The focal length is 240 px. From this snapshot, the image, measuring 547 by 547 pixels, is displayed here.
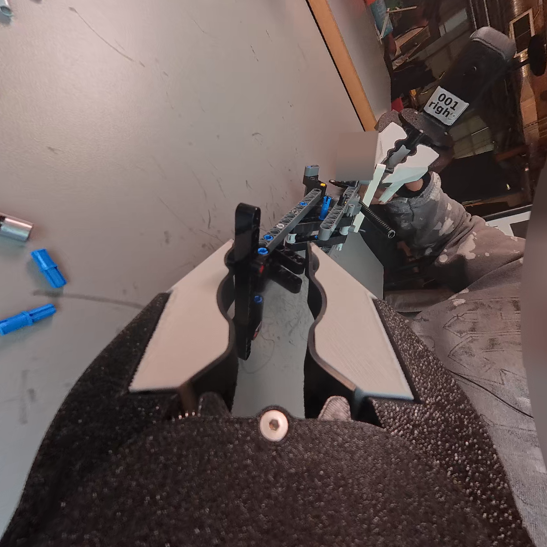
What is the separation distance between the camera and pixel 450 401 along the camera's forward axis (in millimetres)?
61

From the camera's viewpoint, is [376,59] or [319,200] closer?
[319,200]

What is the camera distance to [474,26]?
3.801m

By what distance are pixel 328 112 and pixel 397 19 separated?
416.6 cm

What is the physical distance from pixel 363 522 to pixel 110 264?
127mm

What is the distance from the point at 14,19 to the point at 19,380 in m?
0.157

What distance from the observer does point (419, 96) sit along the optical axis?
3.505 metres

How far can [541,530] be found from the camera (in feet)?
0.672

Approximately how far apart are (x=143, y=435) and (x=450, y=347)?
39.7cm

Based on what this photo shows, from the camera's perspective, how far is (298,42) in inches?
15.72

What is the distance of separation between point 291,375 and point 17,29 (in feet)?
0.809

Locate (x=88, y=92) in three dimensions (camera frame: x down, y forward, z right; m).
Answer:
(-0.095, 0.125, -0.097)

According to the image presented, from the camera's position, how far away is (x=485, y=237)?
0.406m

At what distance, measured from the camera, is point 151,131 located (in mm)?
147

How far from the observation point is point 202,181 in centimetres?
17.0

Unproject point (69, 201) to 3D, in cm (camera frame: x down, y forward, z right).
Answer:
(-3.2, 10.8, -9.2)

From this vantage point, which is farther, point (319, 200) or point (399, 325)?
point (319, 200)

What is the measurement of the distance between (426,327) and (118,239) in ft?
1.385

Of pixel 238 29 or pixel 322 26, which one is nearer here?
pixel 238 29

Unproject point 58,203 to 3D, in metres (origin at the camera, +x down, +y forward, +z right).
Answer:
(-0.031, 0.104, -0.094)

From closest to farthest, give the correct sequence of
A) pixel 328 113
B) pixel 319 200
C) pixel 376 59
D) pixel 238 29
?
pixel 319 200 < pixel 238 29 < pixel 328 113 < pixel 376 59

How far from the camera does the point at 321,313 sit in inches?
3.40

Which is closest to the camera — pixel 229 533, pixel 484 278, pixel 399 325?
pixel 229 533
